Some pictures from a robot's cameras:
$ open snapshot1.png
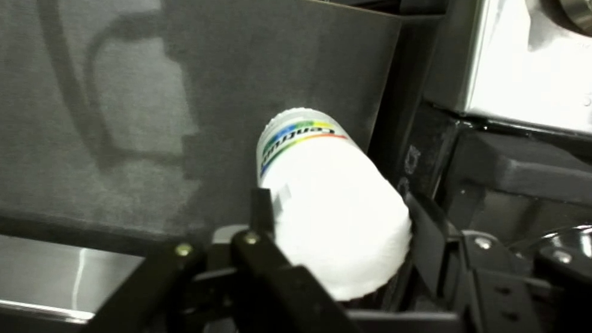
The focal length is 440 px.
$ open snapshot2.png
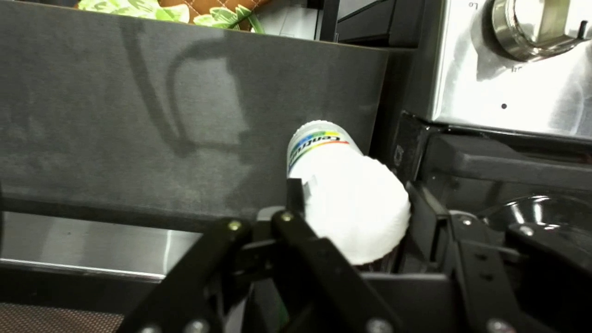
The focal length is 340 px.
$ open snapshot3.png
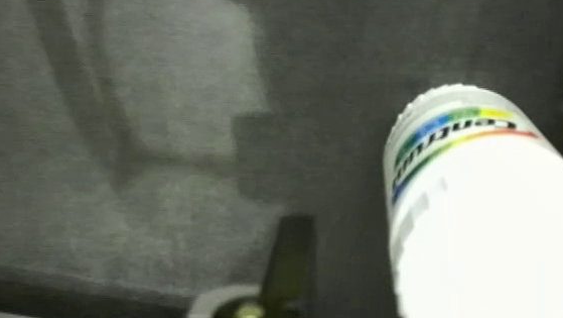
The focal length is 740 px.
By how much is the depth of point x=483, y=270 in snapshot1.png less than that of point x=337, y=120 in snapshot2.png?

167 millimetres

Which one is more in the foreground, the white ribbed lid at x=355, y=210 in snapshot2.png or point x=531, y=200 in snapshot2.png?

the white ribbed lid at x=355, y=210 in snapshot2.png

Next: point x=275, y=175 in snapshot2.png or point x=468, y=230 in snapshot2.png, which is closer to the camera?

point x=468, y=230 in snapshot2.png

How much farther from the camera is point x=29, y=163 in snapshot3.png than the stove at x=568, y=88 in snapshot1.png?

85 millimetres

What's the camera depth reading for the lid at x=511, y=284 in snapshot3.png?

163 millimetres

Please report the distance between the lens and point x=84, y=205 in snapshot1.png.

268 millimetres

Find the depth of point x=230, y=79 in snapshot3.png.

264 millimetres

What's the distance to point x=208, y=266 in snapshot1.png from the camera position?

117 millimetres

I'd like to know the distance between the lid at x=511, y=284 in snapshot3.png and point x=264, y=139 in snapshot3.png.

125 millimetres

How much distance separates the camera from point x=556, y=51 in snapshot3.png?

247 millimetres

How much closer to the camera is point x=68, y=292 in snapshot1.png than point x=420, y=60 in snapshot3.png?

34 millimetres

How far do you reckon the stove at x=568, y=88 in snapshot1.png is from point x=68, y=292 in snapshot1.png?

254 millimetres

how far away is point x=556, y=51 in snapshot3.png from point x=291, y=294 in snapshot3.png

165 millimetres

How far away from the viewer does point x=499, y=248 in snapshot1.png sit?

129 millimetres

